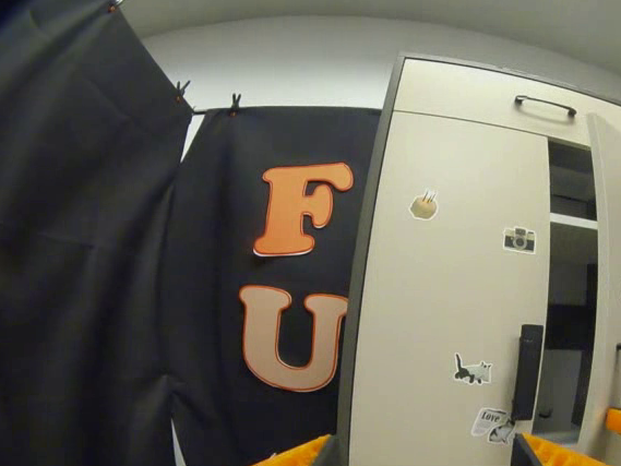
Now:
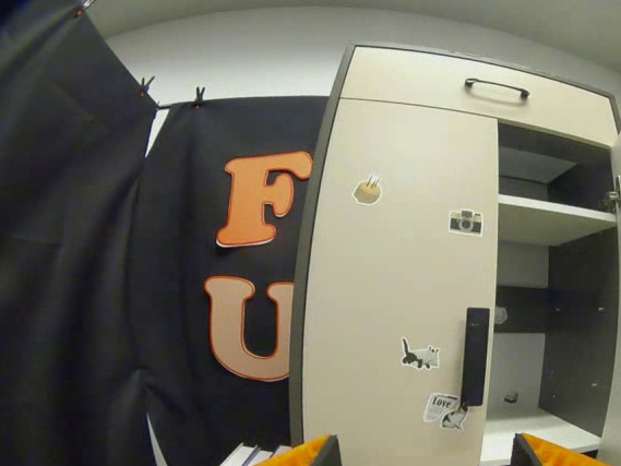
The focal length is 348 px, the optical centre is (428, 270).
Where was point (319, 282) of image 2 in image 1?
[373, 295]
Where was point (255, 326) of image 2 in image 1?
[290, 337]
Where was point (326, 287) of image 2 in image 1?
[381, 300]
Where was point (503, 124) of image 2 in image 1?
[553, 143]
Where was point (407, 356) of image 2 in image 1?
[460, 371]
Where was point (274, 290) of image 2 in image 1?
[312, 301]
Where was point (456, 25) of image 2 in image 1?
[489, 40]
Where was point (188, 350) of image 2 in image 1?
[219, 358]
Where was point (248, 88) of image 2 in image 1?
[283, 98]
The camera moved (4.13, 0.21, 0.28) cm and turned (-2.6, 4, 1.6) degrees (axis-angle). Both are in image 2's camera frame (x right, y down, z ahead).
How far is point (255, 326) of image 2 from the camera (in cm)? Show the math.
Match in image 1: (290, 337)
Lens distortion: too large to triangulate
Depth ≈ 86.1 cm
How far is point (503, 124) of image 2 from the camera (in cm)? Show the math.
Match in image 1: (553, 143)
Lens distortion: too large to triangulate
Depth ≈ 53.8 cm
